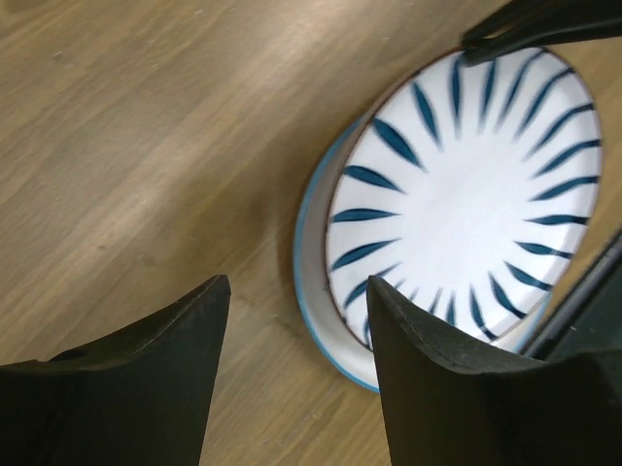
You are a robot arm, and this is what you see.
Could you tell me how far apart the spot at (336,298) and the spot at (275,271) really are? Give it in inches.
~1.8 in
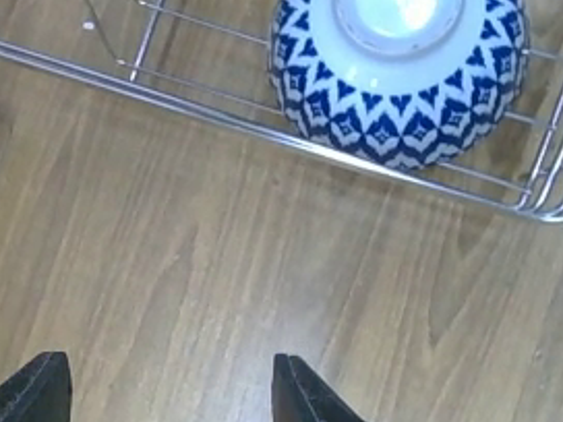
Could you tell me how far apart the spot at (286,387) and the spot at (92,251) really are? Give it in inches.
~12.1 in
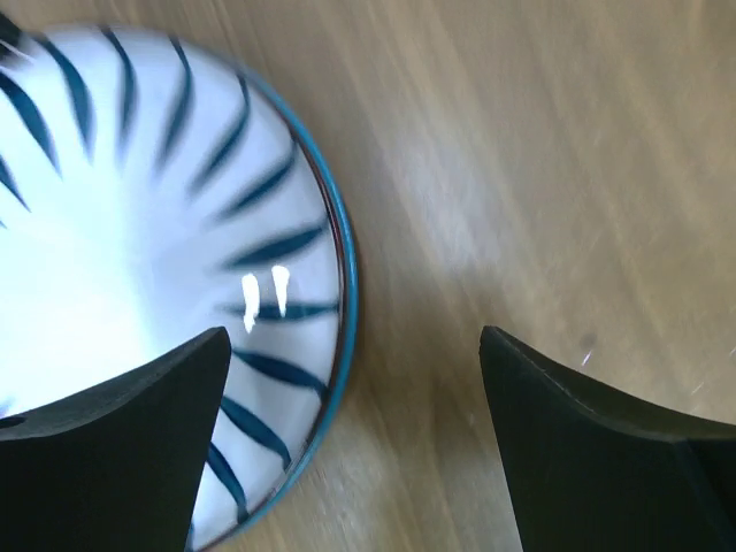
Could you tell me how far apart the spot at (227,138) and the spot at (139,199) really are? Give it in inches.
~1.7 in
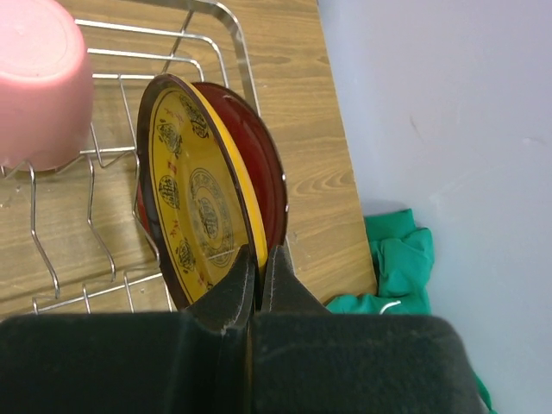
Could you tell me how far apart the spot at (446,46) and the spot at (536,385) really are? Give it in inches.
~16.5 in
